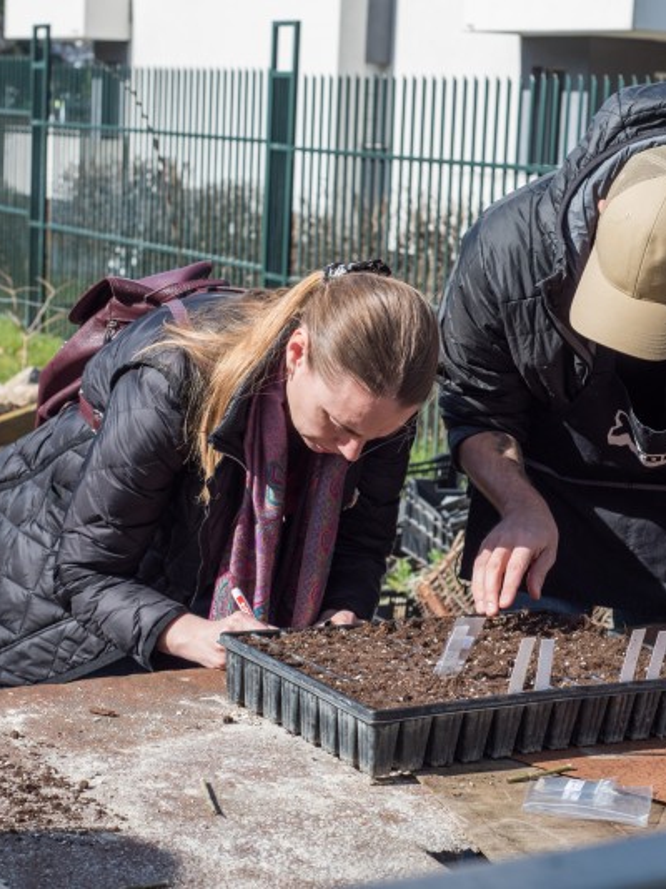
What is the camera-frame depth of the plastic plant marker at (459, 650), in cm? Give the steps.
Opposite edges: (472, 616), (445, 676)
Physical span across the line of sight ~ 11.1 cm
Span in pixels = sqrt((472 - 445)**2 + (676 - 616)**2) = 66 px
Focal length ~ 1590 px
Depth = focal length * physical span / span in pixels = 1590 * 11.1 / 66 = 267.4 cm
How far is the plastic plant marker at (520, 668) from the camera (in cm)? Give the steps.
Opposite edges: (529, 637), (514, 693)
Physical span across the line of sight ~ 9.3 cm
Span in pixels = sqrt((529 - 514)**2 + (693 - 637)**2) = 58 px
Depth = focal length * physical span / span in pixels = 1590 * 9.3 / 58 = 254.9 cm
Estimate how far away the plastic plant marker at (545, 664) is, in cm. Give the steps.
Opposite edges: (547, 638), (541, 690)
Physical span across the line of sight ~ 8.3 cm
Span in pixels = sqrt((547 - 541)**2 + (690 - 638)**2) = 52 px
Depth = focal length * physical span / span in pixels = 1590 * 8.3 / 52 = 253.8 cm
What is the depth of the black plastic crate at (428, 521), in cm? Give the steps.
Opposite edges: (427, 477), (427, 564)
Physical span across the line of sight ~ 32.9 cm
Span in pixels = 564 - 477 = 87 px
Depth = focal length * physical span / span in pixels = 1590 * 32.9 / 87 = 601.3 cm
